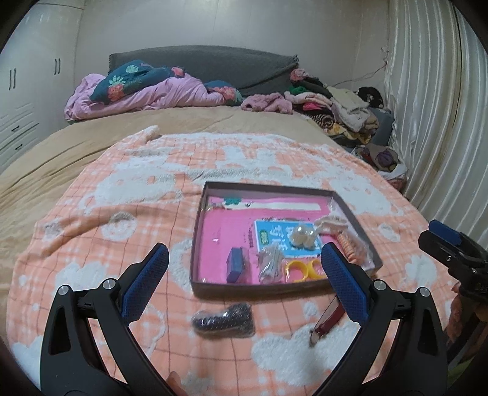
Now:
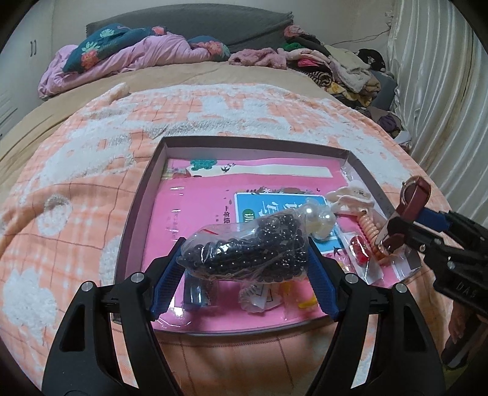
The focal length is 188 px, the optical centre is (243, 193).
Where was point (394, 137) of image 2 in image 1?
[391, 171]
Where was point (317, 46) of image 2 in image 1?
[320, 88]
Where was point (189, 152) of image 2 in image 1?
[222, 192]
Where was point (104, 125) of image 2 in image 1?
[147, 163]
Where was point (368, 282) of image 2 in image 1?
hidden
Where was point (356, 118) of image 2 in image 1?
[350, 160]
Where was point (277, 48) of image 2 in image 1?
[284, 91]
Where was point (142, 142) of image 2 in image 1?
[185, 182]
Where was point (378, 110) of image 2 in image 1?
[376, 146]
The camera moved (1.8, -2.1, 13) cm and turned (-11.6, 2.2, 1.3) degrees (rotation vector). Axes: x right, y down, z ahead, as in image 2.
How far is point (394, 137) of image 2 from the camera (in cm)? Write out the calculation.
Match in image 1: (391, 171)
Lens distortion: too large to triangulate
Depth ≈ 106.4 cm
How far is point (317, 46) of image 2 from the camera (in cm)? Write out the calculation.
Match in image 1: (320, 88)
Lens distortion: too large to triangulate
Depth ≈ 121.5 cm
